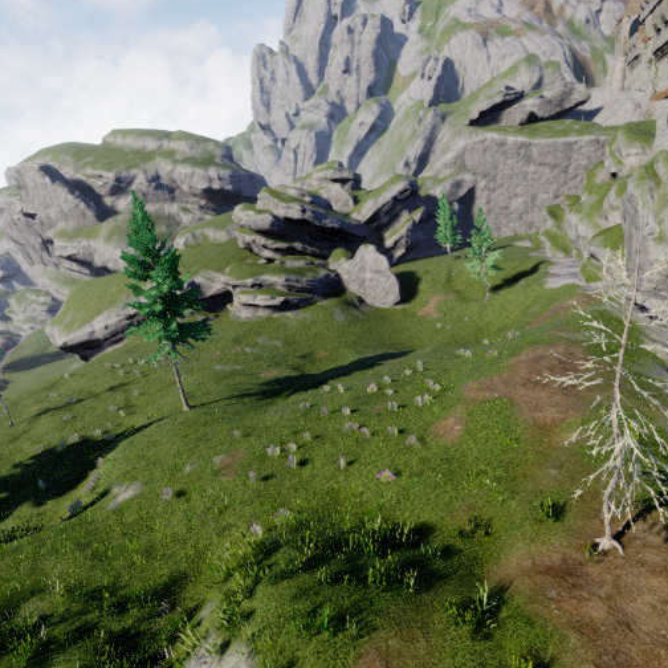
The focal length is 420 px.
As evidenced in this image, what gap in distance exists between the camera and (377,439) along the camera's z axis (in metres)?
21.2

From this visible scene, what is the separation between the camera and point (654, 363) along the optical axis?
23.8 meters

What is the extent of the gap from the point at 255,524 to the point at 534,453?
11658mm

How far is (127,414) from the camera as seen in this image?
3461 centimetres

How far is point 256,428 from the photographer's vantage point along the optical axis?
25853 millimetres

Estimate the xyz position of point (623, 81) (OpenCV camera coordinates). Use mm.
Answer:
(50317, -44100, 71084)

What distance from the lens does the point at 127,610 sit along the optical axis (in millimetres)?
15215

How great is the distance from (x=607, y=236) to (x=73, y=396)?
5233cm

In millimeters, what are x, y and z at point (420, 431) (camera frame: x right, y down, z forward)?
(4225, 4656, 21297)

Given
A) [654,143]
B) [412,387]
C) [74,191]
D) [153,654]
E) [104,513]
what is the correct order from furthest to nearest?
[74,191]
[654,143]
[412,387]
[104,513]
[153,654]

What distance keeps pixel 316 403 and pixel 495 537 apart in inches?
603

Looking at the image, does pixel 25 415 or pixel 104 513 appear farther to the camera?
pixel 25 415

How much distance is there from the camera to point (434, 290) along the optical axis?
5808 centimetres

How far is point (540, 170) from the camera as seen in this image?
64.0 metres

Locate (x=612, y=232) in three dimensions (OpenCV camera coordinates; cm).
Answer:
(2675, -989, 4047)

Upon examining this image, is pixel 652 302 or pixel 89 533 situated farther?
pixel 652 302

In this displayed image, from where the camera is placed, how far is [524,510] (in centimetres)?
1468

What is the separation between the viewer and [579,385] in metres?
21.6

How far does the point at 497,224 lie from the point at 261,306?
147ft

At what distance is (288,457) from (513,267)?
46332mm

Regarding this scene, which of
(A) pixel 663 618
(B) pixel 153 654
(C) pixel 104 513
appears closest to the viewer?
(A) pixel 663 618

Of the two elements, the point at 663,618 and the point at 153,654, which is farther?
the point at 153,654

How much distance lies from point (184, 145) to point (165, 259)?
59830 millimetres
